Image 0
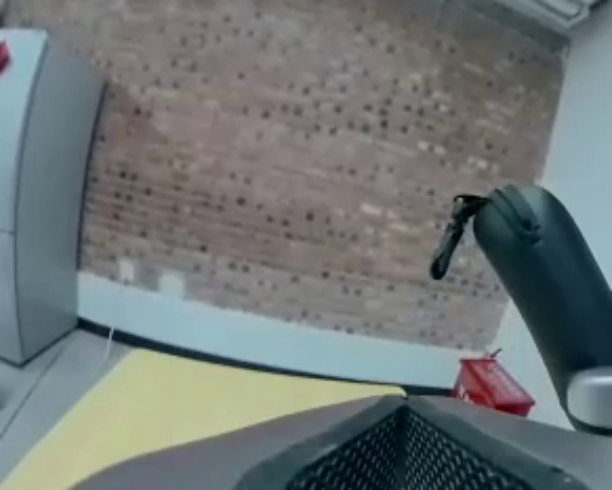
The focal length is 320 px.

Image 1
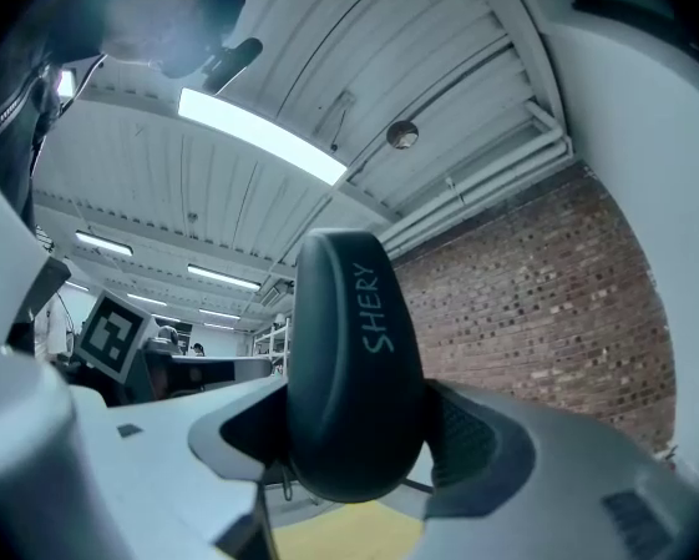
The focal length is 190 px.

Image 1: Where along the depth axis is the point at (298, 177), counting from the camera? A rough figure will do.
Roughly 1.6 m from the viewpoint.
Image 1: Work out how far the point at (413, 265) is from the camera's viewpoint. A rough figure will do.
2.0 m, roughly.
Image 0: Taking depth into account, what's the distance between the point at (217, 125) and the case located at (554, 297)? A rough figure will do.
Somewhere around 1.8 m.
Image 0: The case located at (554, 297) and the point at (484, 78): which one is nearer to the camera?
Closer: the case located at (554, 297)
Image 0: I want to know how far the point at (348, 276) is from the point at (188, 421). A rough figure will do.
1.3 m or so.
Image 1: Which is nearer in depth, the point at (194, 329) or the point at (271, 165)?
That would be the point at (271, 165).
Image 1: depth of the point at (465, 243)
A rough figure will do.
It's about 1.6 m away.
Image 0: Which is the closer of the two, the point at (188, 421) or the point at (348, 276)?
That's the point at (188, 421).
